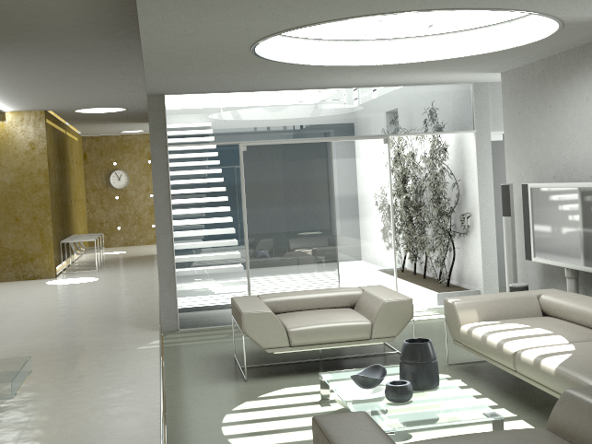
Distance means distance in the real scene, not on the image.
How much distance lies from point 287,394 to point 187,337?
286 cm

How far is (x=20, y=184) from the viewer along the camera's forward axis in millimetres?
15906

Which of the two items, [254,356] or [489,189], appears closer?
[254,356]

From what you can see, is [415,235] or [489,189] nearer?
[489,189]

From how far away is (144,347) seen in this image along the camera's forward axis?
27.8ft

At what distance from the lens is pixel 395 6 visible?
5.18 metres

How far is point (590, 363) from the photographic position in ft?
16.1

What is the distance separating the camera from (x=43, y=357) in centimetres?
827

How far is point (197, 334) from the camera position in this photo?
904 cm

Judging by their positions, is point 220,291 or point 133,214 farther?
point 133,214

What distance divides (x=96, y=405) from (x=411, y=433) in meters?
2.52

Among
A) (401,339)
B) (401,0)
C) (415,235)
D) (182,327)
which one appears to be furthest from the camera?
(415,235)

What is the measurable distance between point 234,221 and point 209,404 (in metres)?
3.61

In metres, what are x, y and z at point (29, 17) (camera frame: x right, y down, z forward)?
(-2.51, -1.92, 7.65)

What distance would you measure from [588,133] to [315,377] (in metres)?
3.28

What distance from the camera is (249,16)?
5.22m

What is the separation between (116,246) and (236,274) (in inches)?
601

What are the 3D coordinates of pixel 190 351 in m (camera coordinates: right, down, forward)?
(-1.05, 1.28, 8.15)

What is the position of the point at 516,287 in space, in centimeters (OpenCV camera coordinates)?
(220, 66, 814)

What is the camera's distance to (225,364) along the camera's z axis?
747cm

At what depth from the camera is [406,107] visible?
384 inches

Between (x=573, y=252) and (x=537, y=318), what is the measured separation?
1.07 m

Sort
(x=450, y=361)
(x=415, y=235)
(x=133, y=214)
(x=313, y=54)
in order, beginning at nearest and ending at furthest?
(x=450, y=361) → (x=313, y=54) → (x=415, y=235) → (x=133, y=214)
